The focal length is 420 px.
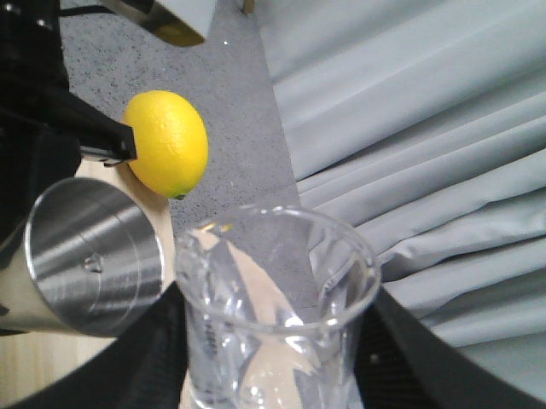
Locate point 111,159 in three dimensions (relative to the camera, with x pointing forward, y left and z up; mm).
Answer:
(216, 85, 18)

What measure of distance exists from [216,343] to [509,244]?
1.696ft

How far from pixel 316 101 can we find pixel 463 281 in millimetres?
363

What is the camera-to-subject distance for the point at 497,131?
539 millimetres

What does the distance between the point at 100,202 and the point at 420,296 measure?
0.489 m

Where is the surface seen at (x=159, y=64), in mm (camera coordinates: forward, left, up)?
(459, 127, 143)

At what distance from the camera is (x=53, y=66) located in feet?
0.492

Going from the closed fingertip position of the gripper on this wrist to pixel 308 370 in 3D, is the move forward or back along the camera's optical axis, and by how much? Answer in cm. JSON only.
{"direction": "back", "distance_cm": 2.1}

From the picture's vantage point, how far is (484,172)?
0.556 meters

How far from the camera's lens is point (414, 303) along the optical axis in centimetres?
54.0

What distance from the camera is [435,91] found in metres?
0.597

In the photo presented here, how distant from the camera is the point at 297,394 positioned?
103 mm

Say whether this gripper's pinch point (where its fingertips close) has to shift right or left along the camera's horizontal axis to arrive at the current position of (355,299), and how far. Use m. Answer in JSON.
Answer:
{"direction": "right", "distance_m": 0.019}

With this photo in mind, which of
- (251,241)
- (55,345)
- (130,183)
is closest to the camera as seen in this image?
(251,241)

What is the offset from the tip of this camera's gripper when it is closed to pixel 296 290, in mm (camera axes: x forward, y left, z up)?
(13, -6, 2)

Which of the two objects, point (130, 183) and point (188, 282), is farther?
point (130, 183)

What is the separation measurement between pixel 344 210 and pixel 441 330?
0.205m

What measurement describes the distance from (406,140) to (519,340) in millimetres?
303

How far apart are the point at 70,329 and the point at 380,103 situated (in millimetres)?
594

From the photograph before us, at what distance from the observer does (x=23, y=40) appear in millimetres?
137

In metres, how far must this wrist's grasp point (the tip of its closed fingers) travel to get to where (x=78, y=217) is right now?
0.066

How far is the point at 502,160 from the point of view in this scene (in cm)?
54.3

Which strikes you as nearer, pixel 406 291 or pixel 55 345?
pixel 55 345

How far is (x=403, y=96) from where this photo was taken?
2.022ft

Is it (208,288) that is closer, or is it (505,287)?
(208,288)

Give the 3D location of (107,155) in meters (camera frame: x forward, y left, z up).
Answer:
(0.211, 0.085, 0.020)

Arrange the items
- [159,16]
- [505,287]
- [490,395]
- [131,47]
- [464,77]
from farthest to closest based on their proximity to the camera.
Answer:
[464,77], [505,287], [131,47], [159,16], [490,395]
